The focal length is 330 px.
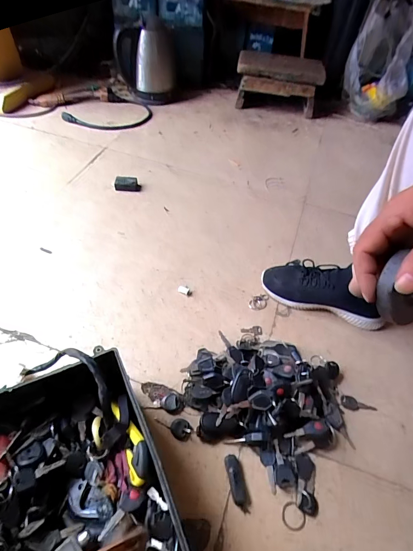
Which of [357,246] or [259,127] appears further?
[259,127]

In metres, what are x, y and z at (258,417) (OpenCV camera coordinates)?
(0.082, 0.224, 0.516)

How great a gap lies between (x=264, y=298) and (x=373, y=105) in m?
0.983

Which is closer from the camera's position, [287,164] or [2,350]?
[2,350]

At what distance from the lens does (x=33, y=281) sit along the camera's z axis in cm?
65.7

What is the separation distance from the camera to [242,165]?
0.959 m

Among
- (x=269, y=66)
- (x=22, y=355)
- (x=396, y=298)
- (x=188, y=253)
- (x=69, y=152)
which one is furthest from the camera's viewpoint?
(x=269, y=66)

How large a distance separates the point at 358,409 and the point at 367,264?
1.240 ft

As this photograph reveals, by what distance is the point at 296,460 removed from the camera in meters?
0.485

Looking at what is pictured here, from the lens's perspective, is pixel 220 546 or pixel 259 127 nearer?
pixel 220 546

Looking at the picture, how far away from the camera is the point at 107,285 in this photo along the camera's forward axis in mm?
662

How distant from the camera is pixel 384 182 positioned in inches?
18.77

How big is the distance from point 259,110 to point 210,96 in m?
0.190

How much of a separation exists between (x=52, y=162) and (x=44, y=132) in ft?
0.463

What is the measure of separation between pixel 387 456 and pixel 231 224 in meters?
0.552

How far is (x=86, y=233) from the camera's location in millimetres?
737

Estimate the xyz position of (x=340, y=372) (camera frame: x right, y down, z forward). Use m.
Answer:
(0.239, 0.173, 0.579)

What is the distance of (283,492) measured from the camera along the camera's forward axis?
463mm

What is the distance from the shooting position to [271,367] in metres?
0.555

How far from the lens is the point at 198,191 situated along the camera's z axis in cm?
87.9

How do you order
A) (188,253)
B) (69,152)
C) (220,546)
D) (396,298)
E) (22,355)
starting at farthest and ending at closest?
(69,152)
(188,253)
(22,355)
(220,546)
(396,298)

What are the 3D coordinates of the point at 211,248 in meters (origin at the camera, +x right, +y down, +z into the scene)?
(0.011, -0.061, 0.749)

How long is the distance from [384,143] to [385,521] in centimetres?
118.1
